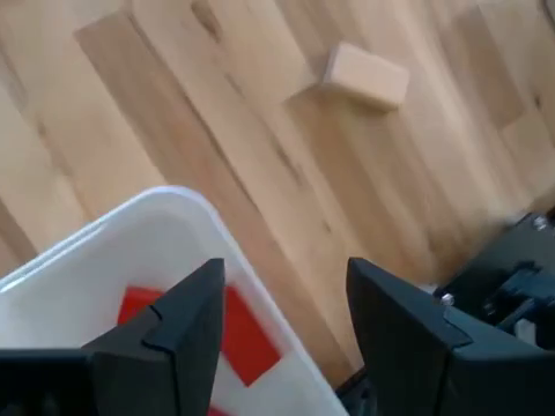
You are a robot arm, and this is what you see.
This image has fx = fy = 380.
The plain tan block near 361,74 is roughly 34 millimetres across.
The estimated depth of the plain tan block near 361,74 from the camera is 272 millimetres.
